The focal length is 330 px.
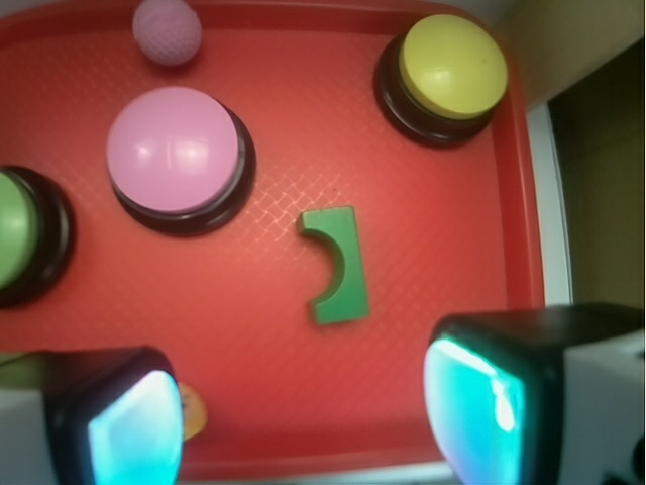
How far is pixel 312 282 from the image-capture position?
21.2cm

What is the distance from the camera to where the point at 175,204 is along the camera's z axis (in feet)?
0.577

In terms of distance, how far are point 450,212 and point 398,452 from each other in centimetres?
16.0

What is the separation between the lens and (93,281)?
0.196 meters

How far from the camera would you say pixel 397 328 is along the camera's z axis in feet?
0.707

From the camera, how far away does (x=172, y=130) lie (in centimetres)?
17.7

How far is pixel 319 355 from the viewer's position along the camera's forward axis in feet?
0.681

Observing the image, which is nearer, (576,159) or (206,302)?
(206,302)

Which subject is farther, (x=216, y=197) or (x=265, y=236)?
(x=265, y=236)

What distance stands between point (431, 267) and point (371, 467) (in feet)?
0.429

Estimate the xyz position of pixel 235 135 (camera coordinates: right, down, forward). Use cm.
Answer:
(-3.9, -6.2, 18.3)

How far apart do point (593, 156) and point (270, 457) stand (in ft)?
0.982

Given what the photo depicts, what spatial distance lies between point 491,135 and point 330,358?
0.197m

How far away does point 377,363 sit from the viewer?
0.694 ft

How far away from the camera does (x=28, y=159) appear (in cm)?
19.9

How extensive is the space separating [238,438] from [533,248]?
0.743 feet

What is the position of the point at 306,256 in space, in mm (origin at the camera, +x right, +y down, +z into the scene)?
(0, 6, 213)

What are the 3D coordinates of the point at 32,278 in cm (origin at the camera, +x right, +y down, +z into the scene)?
(-15.6, 1.8, 17.8)

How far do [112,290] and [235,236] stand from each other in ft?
0.265

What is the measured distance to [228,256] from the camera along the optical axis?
20.7 centimetres
